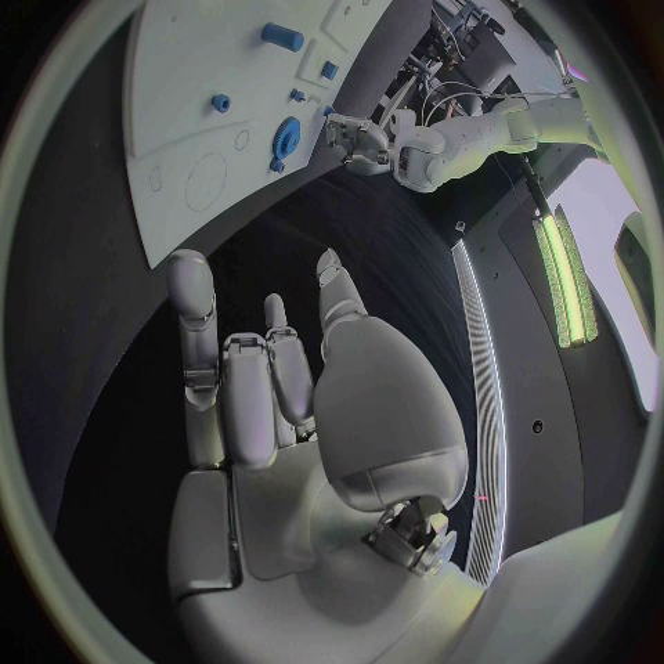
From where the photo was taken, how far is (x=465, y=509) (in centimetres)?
67.0

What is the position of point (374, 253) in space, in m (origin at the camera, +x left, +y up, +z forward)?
(-0.322, 0.428, 1.206)

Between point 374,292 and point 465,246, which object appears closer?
point 374,292

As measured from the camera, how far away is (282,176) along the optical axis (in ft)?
1.093

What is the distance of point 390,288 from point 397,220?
108.5 cm

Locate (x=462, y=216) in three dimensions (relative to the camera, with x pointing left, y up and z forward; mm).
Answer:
(-2316, 1581, 2447)

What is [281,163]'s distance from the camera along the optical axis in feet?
0.869

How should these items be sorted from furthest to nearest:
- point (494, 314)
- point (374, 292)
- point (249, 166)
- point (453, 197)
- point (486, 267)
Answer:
point (453, 197) > point (486, 267) > point (494, 314) > point (374, 292) > point (249, 166)

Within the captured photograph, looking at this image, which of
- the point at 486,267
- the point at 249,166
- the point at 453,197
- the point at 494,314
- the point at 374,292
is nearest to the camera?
the point at 249,166

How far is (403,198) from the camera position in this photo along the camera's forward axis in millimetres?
2471

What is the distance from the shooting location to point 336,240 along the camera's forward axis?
1061 millimetres

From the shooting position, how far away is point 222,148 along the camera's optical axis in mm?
153

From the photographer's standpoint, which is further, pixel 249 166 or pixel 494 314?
pixel 494 314

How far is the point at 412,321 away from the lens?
1099 millimetres

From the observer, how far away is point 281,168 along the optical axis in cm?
26.8

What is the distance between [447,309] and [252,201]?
172.7 cm

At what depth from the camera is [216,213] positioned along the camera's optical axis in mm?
219

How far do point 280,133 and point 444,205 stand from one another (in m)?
3.350

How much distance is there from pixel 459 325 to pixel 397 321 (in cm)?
100.4

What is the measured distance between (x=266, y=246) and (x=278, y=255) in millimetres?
65

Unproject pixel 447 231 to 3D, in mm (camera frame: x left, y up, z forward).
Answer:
(-2098, 1400, 2668)

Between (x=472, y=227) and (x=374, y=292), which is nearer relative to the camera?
(x=374, y=292)

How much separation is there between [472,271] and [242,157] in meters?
2.857
